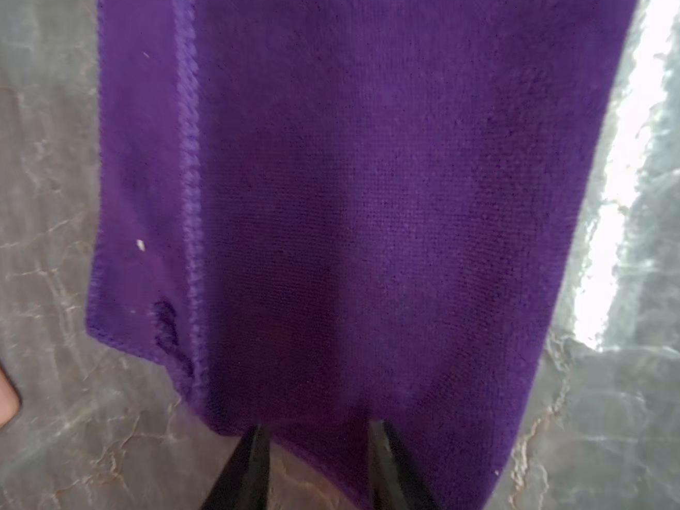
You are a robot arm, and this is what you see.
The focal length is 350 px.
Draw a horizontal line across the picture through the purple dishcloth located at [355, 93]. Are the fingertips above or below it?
below
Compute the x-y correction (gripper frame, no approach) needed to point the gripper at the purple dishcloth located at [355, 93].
right 1 cm, then up 8 cm
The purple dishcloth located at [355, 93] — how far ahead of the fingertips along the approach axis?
4 cm
